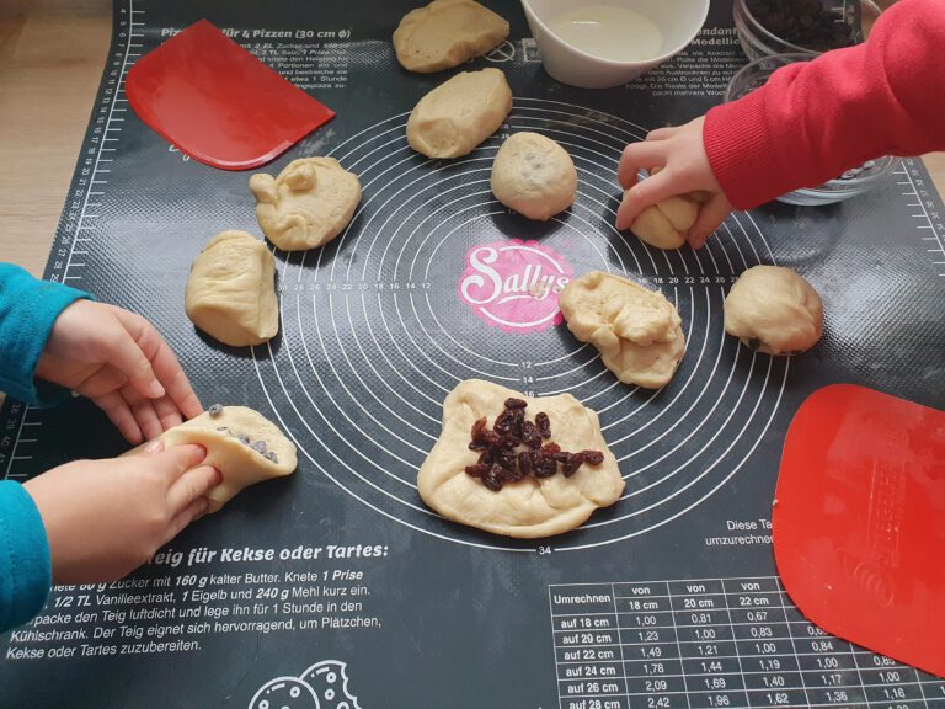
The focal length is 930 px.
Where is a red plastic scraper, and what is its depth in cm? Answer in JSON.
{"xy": [219, 101], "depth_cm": 65.9}
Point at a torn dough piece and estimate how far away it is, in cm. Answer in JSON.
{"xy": [528, 492], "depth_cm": 52.8}
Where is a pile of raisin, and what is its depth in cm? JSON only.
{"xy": [512, 454], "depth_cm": 53.7}
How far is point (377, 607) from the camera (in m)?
0.507
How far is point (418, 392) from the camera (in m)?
0.574
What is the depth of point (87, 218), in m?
0.612
